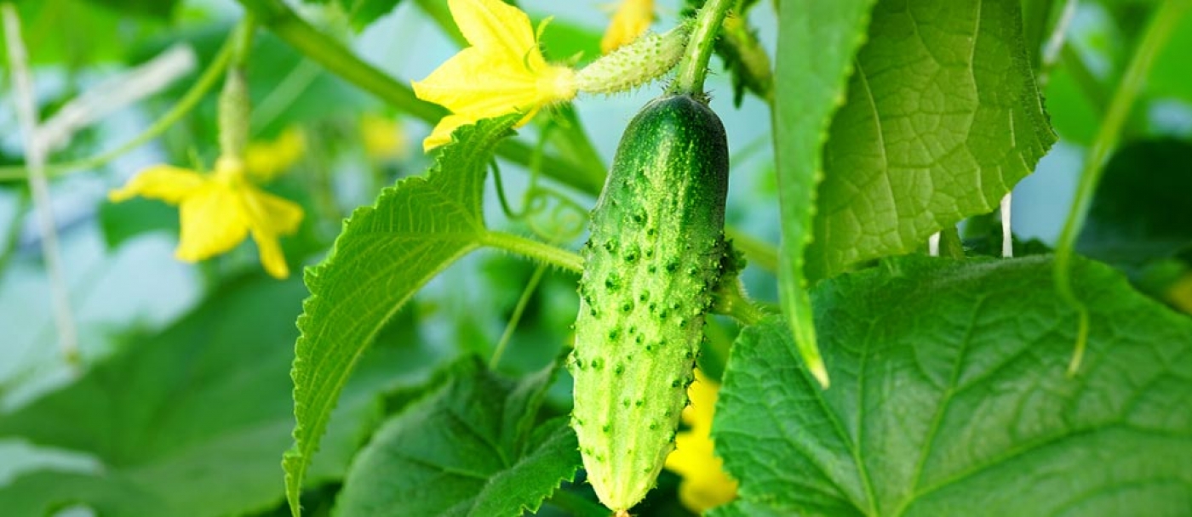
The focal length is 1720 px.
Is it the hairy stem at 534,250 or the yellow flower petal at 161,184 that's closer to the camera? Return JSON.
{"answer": "hairy stem"}
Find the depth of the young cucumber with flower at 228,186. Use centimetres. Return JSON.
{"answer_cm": 44.8}
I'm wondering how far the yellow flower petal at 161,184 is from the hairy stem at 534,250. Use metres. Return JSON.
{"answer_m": 0.132}
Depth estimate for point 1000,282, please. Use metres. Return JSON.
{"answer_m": 0.304}
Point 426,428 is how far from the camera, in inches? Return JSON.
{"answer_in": 15.4}
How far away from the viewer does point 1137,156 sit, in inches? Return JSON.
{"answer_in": 22.5}
